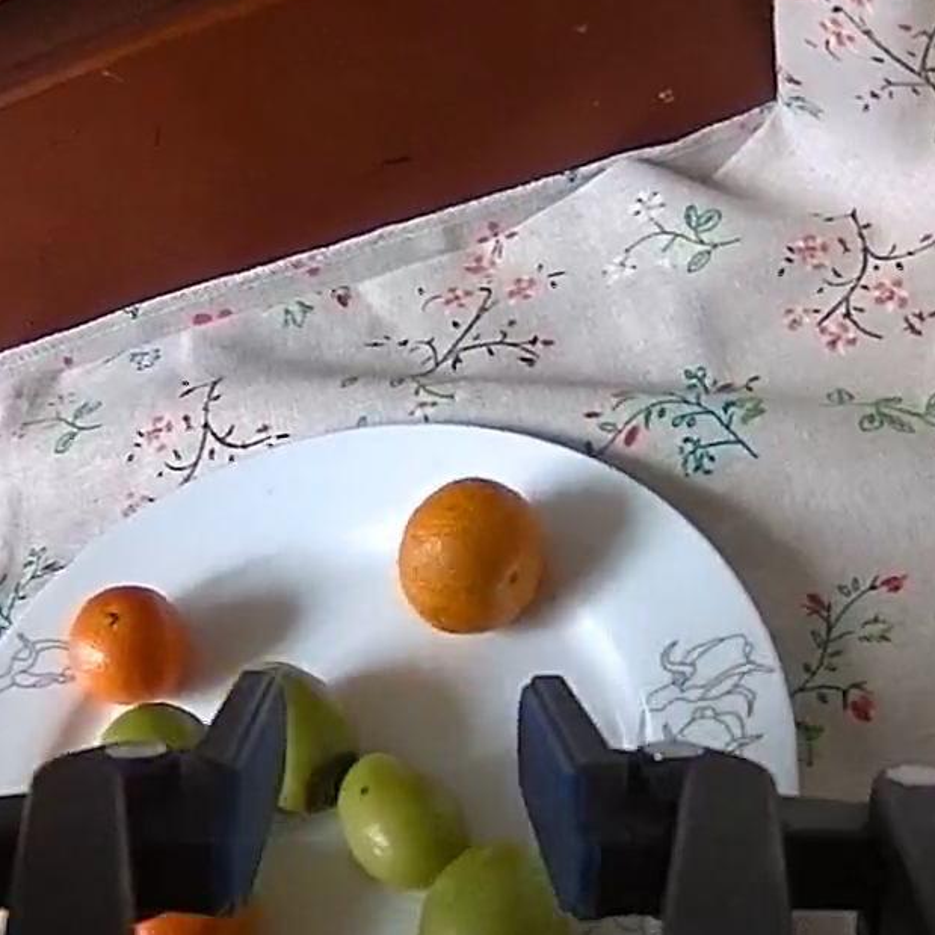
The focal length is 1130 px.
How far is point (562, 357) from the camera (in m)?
0.317
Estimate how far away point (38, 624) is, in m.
0.288
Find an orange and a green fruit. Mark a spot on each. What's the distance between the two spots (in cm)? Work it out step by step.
Orange: pixel (470, 549), depth ~ 24.6 cm
Green fruit: pixel (404, 828), depth ~ 21.2 cm
Offset in the image plane ~ 5.4 cm
Depth offset = 24.6 - 21.2 = 3.4 cm
Distance = sqrt(offset in the image plane**2 + depth offset**2) = sqrt(5.4**2 + 3.4**2) = 6.4 cm
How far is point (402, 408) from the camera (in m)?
0.306
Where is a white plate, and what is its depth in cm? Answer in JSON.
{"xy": [277, 549], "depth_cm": 29.0}
